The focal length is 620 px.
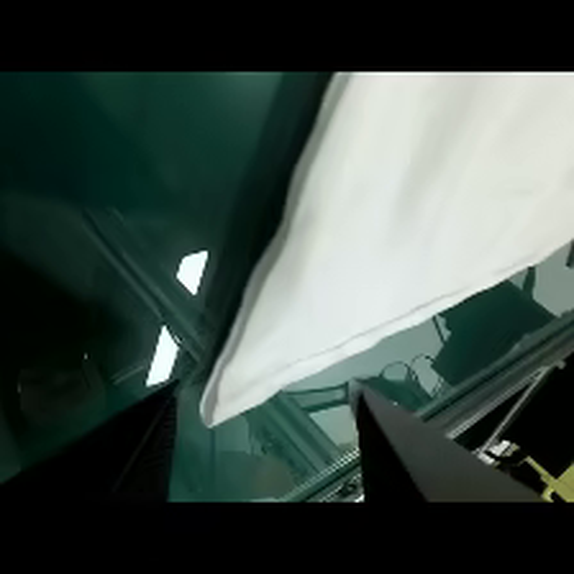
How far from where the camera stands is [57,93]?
0.124 meters

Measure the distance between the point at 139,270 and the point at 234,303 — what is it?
0.165 feet

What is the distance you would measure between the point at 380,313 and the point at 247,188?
0.477 ft

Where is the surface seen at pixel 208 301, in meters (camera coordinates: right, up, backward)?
(-0.020, -0.001, -0.205)

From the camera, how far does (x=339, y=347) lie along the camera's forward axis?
0.979ft

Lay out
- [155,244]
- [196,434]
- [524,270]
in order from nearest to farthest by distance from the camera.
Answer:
[155,244] < [196,434] < [524,270]

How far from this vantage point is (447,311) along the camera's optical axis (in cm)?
37.1

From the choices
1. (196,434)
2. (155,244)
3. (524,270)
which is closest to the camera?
(155,244)

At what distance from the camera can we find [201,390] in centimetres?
24.2

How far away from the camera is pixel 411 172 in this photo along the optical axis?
0.773 ft

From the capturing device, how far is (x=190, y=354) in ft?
0.719

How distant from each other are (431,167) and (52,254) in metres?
0.155

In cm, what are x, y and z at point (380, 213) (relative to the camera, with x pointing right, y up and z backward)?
(4.4, 3.2, -24.0)

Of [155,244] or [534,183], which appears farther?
[534,183]

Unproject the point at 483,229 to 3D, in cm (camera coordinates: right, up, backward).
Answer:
(11.2, 3.5, -32.0)

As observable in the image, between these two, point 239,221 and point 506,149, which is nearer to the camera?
point 239,221

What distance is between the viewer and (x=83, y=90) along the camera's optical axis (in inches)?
5.02

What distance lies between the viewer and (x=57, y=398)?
18.7 centimetres

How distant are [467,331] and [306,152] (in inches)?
11.05

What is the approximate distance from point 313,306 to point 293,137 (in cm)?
9.2

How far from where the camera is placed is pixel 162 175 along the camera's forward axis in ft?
0.513

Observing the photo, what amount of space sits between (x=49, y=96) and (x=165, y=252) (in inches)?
2.40

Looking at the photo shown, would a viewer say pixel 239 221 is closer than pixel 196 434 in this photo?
Yes
